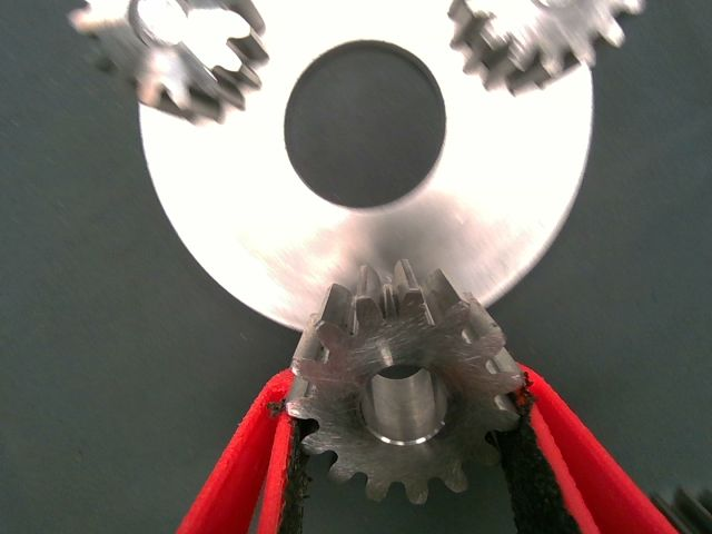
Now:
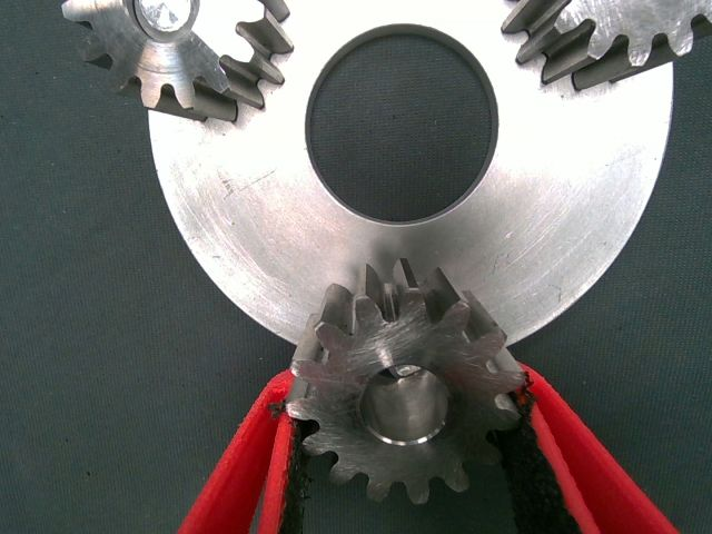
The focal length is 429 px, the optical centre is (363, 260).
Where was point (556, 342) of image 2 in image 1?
[506, 314]
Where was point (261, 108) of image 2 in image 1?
[241, 107]
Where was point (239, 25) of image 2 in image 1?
[229, 40]
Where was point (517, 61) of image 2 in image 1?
[464, 70]
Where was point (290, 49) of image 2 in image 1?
[267, 57]
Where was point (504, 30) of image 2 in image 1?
[452, 45]
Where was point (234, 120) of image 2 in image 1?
[216, 118]
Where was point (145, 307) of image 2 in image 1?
[136, 292]
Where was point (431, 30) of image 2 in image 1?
[391, 45]
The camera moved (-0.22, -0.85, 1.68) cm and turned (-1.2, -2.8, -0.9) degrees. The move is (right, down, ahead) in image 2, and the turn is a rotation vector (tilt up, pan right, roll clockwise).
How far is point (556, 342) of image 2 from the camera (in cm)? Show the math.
Match in image 1: (506, 314)
Lens distortion: small
Corrected for the turn = (506, 314) rotated by (1.2, 2.8, 0.9) degrees = (528, 308)
Disparity in y = 308 - 342 = -34 px
Pixels from centre = 308 - 260 = 48 px
Depth = (focal length * move down - pixels from centre * move ahead) / disparity = (429 * (-0.85) - 48 * 1.68) / (-34) = (-364.65 - 80.64) / (-34) = -445.29 / (-34) = 13.1 cm
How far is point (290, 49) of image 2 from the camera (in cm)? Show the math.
Match in image 1: (267, 57)
Lens distortion: small
Corrected for the turn = (267, 57) rotated by (1.2, 2.8, 0.9) degrees = (291, 47)
Disparity in y = 47 - 49 = -2 px, too small to triangulate
Depth by eye ~ 10.9 cm
